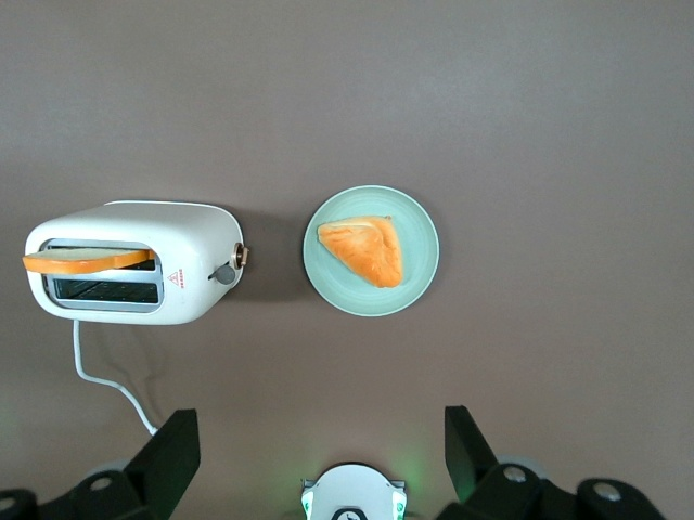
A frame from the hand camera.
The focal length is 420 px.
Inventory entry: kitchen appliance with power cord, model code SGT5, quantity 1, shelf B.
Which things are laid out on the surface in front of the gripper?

A white toaster holding a slice of bread, and a pale green plate with a golden pastry on it.

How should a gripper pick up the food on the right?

Gently, without crushing it.

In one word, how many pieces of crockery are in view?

One

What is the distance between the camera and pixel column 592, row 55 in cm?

56 cm

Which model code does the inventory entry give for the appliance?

Model code SGT5

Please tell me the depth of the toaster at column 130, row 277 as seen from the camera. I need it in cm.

50 cm

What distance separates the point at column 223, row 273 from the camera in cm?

51 cm

